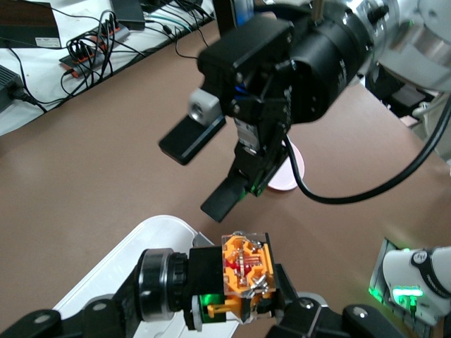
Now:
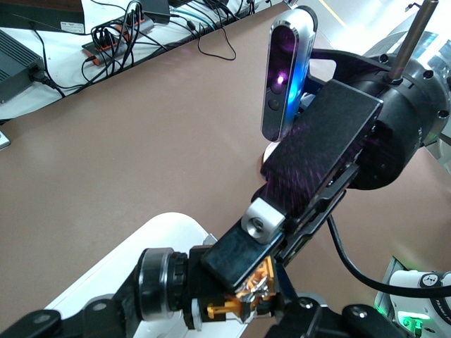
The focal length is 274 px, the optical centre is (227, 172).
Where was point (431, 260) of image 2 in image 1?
[422, 237]
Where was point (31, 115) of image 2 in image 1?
[14, 133]
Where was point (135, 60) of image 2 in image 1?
[114, 69]
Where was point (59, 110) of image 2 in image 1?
[42, 126]
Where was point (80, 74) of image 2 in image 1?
[60, 88]
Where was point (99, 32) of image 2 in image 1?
[74, 44]
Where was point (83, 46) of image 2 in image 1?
[60, 60]
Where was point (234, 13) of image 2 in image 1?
[209, 13]
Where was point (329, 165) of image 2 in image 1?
moved
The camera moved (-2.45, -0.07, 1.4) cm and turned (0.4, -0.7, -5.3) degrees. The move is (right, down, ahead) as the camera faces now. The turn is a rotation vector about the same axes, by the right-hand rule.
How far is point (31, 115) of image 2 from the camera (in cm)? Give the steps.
Same point in image 1: (14, 133)
Lens distortion: small
Without the rotation = (14, 133) rotated by (-0.4, 0.7, 5.3) degrees = (24, 116)
Disparity in x = 24 − 31 = -7 px, too small to triangulate
Estimated depth ≈ 59.0 cm
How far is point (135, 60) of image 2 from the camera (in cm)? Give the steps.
Same point in image 1: (114, 69)
Lens distortion: small
Without the rotation = (114, 69) rotated by (-0.4, 0.7, 5.3) degrees = (128, 62)
Disparity in x = 128 − 135 = -7 px, too small to triangulate
Estimated depth ≈ 75.4 cm
